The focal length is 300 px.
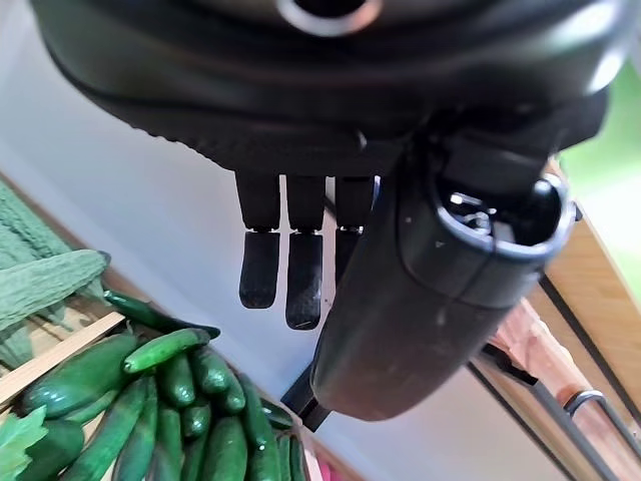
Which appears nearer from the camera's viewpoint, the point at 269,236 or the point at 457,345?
the point at 457,345

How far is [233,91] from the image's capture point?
0.150ft

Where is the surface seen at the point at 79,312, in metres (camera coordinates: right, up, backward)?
(-0.329, -0.074, -0.388)

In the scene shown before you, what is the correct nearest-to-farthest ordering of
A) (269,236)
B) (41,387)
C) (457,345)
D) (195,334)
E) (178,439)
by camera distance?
(457,345) < (269,236) < (41,387) < (178,439) < (195,334)

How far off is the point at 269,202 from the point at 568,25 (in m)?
0.120

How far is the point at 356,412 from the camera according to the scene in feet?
0.337

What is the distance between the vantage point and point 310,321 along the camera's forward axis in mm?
149

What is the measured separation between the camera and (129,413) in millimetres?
305

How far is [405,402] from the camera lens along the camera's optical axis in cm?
9.0

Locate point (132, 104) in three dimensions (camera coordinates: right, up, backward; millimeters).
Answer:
(-34, 25, -50)

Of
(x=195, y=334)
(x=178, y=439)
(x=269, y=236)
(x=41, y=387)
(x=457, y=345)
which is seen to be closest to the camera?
(x=457, y=345)

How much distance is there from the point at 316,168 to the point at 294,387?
0.685 metres

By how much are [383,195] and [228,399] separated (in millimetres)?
419

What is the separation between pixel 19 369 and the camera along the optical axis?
0.239m

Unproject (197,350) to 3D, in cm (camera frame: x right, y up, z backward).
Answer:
(-20.0, -13.9, -43.9)

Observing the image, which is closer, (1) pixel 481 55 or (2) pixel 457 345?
(1) pixel 481 55

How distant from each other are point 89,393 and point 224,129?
336mm

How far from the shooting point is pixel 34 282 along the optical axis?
0.960 feet

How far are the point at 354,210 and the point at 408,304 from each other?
84 millimetres

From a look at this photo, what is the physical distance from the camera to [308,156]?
0.074 m

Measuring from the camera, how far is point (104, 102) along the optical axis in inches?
2.03

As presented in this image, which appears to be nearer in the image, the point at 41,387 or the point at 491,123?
the point at 491,123

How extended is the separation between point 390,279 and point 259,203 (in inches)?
3.81
